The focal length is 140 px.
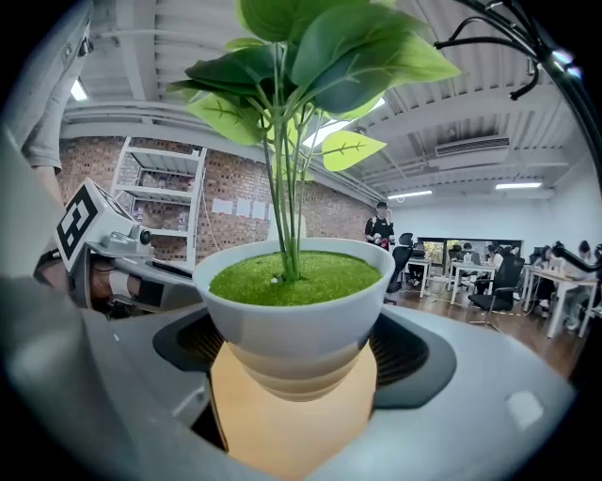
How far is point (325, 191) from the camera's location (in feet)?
10.506

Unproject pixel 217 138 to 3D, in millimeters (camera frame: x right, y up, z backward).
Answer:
(-1308, 1575, -1878)

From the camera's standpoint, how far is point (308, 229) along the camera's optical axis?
2944mm

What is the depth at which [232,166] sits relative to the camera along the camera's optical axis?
6.752 ft

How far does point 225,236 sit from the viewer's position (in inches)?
80.80

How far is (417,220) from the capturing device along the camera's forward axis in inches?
148.08

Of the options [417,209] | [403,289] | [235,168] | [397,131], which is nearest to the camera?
[397,131]

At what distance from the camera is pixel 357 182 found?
10.439 ft

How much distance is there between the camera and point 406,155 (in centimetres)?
231.3

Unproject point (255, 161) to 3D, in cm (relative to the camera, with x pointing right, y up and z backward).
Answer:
(-74.8, 129.1, -226.0)

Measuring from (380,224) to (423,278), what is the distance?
4.830 ft

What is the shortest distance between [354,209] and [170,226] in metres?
4.057

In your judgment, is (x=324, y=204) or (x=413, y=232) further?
(x=413, y=232)

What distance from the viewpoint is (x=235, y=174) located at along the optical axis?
209.3 centimetres

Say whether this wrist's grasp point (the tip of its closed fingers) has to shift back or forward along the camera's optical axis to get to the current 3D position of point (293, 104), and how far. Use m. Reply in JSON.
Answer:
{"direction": "back", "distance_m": 0.033}

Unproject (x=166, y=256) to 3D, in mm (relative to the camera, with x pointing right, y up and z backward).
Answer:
(-1821, -277, -1548)

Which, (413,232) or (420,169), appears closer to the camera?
(420,169)

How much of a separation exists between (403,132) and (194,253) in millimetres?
3418

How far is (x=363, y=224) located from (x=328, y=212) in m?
1.558

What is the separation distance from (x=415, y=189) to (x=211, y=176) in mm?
5299

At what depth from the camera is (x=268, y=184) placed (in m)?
2.422

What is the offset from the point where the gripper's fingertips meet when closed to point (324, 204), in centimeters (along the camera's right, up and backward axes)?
(57.7, 77.0, -307.7)

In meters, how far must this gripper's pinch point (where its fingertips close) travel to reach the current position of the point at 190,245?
1.638

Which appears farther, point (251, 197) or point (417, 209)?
point (417, 209)

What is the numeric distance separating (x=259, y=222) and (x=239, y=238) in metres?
0.422

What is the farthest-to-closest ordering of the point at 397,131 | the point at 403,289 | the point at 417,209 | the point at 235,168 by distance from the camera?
1. the point at 417,209
2. the point at 403,289
3. the point at 235,168
4. the point at 397,131

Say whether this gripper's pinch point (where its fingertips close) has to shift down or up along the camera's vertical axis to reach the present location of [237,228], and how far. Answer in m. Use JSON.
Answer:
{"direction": "up", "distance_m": 0.166}
